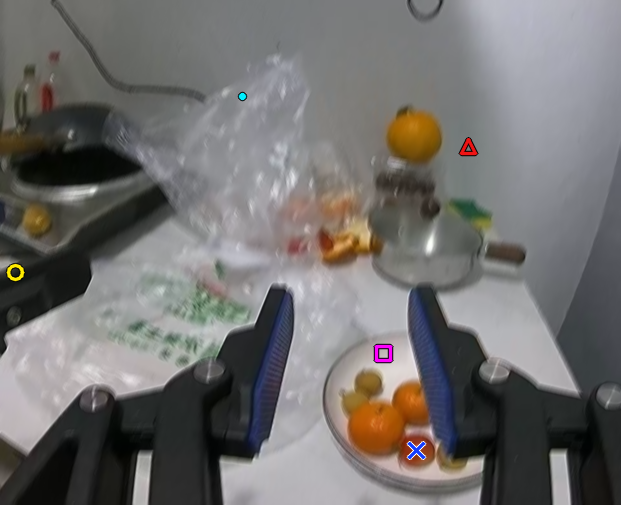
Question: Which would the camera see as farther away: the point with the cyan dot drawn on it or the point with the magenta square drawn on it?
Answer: The point with the cyan dot drawn on it.

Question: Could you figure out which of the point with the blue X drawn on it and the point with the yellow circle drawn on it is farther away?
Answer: The point with the blue X drawn on it.

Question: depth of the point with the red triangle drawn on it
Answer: 28.5 inches.

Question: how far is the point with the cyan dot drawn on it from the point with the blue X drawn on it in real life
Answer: 17.5 inches.

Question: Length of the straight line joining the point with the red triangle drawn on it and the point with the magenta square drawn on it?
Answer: 20.5 inches.

